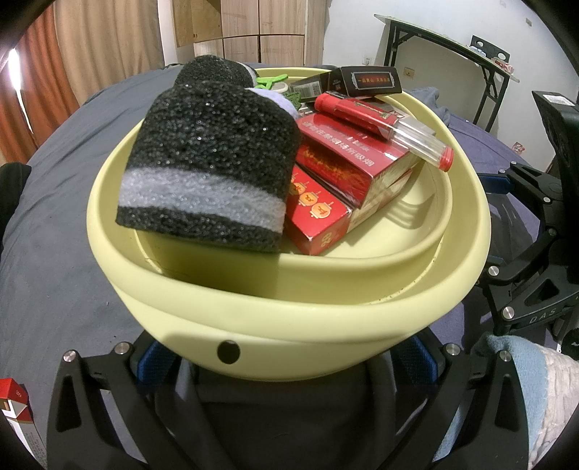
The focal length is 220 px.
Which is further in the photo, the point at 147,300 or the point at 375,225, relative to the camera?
the point at 375,225

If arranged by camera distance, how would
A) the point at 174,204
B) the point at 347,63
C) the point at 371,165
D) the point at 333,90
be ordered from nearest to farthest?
the point at 174,204
the point at 371,165
the point at 333,90
the point at 347,63

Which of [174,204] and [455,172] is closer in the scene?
[174,204]

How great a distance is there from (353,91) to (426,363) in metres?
0.130

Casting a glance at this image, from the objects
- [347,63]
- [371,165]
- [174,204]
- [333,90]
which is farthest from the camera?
[347,63]

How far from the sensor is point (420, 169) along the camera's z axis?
126mm

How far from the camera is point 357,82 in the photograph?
9.6cm

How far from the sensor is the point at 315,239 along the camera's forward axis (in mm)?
85

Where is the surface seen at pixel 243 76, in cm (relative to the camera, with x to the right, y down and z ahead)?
(-2.6, -9.8, 10.8)

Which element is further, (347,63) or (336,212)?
(347,63)

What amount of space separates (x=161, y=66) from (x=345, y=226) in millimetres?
2236

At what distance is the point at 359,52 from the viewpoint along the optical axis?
1.298 m

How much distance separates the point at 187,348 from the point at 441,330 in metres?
0.124

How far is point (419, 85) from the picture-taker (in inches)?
49.85

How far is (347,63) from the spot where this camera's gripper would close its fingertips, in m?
2.070

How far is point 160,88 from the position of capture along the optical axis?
263mm

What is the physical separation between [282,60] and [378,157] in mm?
1758

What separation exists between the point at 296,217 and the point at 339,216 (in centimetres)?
1.7

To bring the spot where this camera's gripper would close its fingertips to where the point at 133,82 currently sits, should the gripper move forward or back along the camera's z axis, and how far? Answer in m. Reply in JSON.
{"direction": "forward", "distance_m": 0.175}

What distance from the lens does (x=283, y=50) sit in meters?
1.205

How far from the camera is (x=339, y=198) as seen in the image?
0.093 m

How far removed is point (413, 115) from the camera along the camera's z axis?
0.500ft

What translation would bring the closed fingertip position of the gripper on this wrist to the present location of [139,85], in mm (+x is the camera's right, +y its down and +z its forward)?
(-288, -334, 156)

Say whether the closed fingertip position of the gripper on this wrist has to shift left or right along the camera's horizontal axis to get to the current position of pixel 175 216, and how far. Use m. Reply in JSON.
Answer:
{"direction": "left", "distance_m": 0.028}

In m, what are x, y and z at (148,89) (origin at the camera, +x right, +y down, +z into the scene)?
(-0.236, -0.253, 0.264)

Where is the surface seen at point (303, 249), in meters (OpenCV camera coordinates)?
(0.007, 0.006, 0.092)
